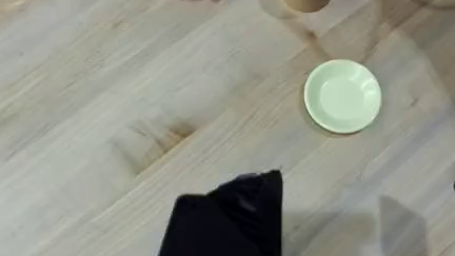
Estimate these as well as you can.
The real-world width of the pale yellow plate is close to 7.8cm.
Seen from the camera, the pale yellow plate lies at a depth of 39.9cm.
